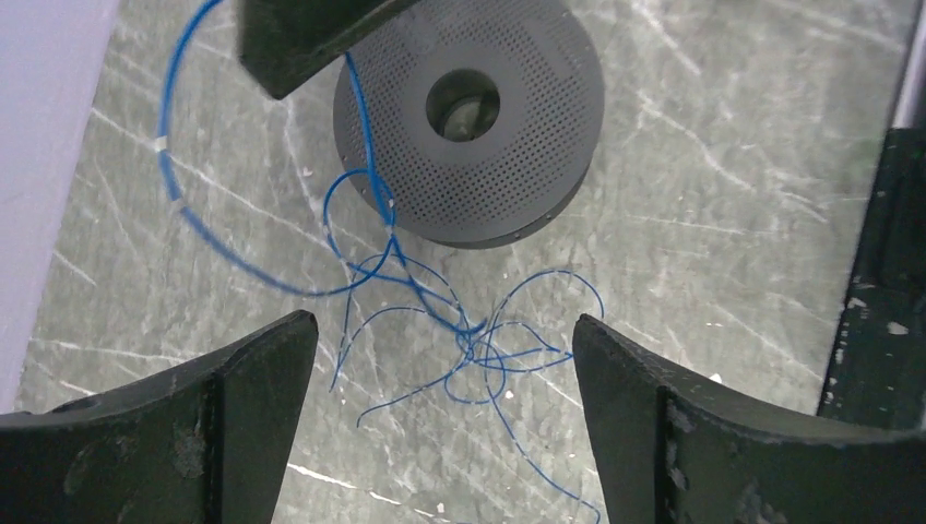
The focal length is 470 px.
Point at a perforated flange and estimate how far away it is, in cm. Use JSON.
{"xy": [484, 60], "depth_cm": 34.2}
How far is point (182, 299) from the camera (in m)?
0.448
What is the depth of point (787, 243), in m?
0.360
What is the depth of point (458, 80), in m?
0.356
